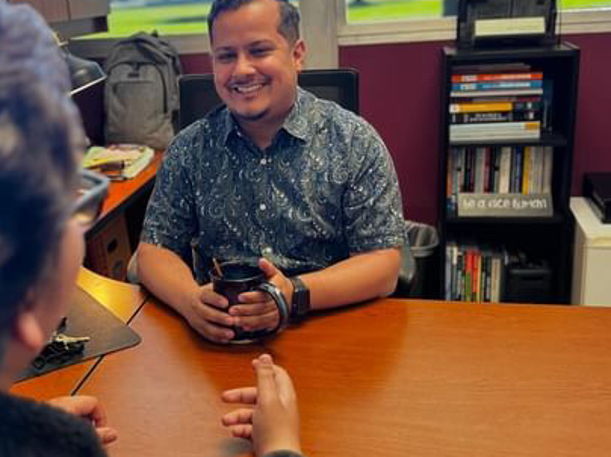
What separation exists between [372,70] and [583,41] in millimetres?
840

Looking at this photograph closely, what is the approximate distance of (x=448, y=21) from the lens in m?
3.10

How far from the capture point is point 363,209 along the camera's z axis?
1.67 metres

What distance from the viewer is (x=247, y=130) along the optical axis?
5.72 ft

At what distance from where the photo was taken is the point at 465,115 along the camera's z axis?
2.73m

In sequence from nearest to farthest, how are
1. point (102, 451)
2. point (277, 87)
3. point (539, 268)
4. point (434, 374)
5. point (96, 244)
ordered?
point (102, 451), point (434, 374), point (277, 87), point (96, 244), point (539, 268)

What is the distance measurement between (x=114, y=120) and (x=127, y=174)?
53 centimetres

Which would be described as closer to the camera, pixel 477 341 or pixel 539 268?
pixel 477 341

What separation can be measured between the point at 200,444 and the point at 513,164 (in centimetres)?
210

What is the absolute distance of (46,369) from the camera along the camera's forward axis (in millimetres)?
1230

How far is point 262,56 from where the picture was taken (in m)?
1.69

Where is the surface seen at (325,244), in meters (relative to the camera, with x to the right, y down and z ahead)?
(0.05, 0.04, 1.74)

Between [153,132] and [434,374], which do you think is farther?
[153,132]

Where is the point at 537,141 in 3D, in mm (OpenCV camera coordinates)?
(831, -319, 2715)

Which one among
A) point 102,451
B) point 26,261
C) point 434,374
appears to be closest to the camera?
point 26,261

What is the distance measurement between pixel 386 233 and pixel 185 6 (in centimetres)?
226

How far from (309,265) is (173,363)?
0.55 m

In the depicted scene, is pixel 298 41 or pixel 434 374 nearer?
pixel 434 374

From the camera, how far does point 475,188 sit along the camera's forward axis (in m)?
2.87

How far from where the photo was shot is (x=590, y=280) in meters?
2.70

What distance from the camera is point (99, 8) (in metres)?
3.10

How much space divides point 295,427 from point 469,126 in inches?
79.0

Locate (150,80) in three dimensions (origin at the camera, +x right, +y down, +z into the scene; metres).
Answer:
(-0.66, -0.63, 2.98)
